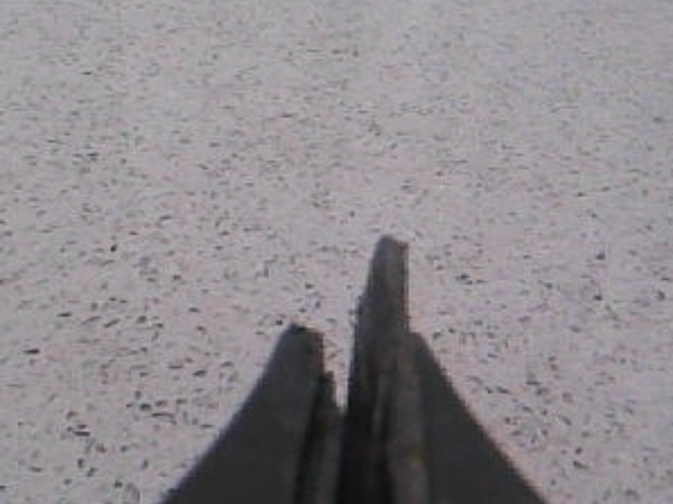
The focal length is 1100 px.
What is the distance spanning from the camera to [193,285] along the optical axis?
0.848ft

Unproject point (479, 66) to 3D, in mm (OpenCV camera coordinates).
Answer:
(51, -66, 389)

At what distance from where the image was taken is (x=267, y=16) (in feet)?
1.348

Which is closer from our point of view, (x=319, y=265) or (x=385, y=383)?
(x=385, y=383)

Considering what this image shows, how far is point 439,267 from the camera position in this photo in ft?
0.897

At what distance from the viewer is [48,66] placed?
1.167 feet

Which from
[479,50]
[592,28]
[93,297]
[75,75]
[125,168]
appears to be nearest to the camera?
[93,297]

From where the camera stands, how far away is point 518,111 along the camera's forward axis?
35.8 cm

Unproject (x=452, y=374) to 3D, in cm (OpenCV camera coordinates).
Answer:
(2.5, 2.6, 24.0)

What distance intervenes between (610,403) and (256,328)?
3.07 inches

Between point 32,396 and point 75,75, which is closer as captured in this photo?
point 32,396

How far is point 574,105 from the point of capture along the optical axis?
1.205 ft

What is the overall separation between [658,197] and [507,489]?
24.5 centimetres

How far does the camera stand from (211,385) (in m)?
0.230

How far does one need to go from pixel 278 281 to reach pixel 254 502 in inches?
7.10

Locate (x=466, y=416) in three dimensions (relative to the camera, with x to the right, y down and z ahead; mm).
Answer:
(11, 14, 99)

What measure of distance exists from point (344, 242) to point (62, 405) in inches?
3.44

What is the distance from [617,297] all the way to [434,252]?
0.046m

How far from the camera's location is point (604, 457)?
0.728ft

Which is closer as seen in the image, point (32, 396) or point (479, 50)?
point (32, 396)

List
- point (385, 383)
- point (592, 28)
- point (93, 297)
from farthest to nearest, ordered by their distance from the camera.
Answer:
point (592, 28)
point (93, 297)
point (385, 383)

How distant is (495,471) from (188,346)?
0.514 feet

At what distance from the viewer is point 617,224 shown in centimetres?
30.1
